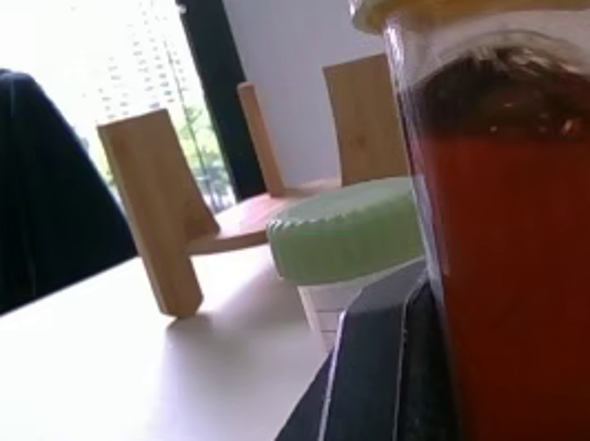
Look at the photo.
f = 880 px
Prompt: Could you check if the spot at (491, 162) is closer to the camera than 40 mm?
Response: no

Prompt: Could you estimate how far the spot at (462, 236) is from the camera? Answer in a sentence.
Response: The range from the camera to the spot at (462, 236) is 81 mm.

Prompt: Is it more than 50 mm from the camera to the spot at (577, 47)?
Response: yes

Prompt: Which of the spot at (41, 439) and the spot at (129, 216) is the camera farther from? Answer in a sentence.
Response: Between the spot at (41, 439) and the spot at (129, 216), the object deeper in the scene is the spot at (129, 216).

